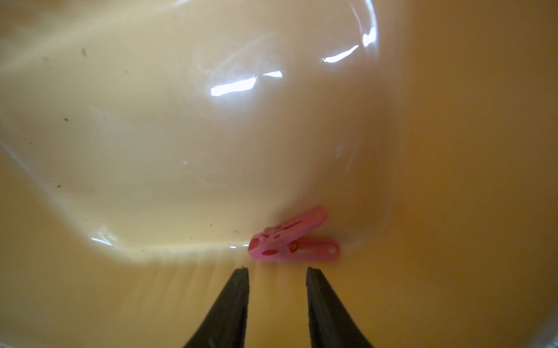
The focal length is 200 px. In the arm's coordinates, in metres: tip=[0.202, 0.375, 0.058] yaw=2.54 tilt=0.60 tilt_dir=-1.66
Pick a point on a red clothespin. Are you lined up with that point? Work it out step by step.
Red clothespin: at (282, 243)
Going straight down, the gripper lands at: (293, 257)
Offset right in the picture: about -0.006 m
Offset up in the picture: about 0.009 m
Picture right, in the arm's axes = (cos(yaw), sin(yaw)) = (cos(2.54), sin(2.54)) = (-0.824, 0.566)
Picture up, in the arm's axes = (-sin(yaw), cos(yaw)) = (-0.566, -0.824)
Move = offset right * picture right + offset up * picture up = -0.006 * (-0.824, 0.566) + 0.009 * (-0.566, -0.824) = (0.000, -0.011) m
Target = tip + move = (0.202, 0.375) + (0.000, -0.011) = (0.202, 0.364) m
Distance to move = sqrt(0.000^2 + (-0.011)^2) = 0.011 m
Lined up (within 0.02 m)? 0.011 < 0.02, so yes
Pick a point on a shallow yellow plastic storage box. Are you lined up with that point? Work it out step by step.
Shallow yellow plastic storage box: at (192, 119)
Going straight down, the gripper lands at: (293, 257)
Offset right in the picture: about -0.050 m
Offset up in the picture: about 0.078 m
Picture right, in the arm's axes = (cos(yaw), sin(yaw)) = (cos(2.54), sin(2.54)) = (-0.824, 0.566)
Picture up, in the arm's axes = (-sin(yaw), cos(yaw)) = (-0.566, -0.824)
Move = offset right * picture right + offset up * picture up = -0.050 * (-0.824, 0.566) + 0.078 * (-0.566, -0.824) = (-0.003, -0.093) m
Target = tip + move = (0.202, 0.375) + (-0.003, -0.093) = (0.199, 0.282) m
Distance to move = sqrt((-0.003)^2 + (-0.093)^2) = 0.093 m
Lined up (within 0.02 m)? 0.093 >= 0.02, so no
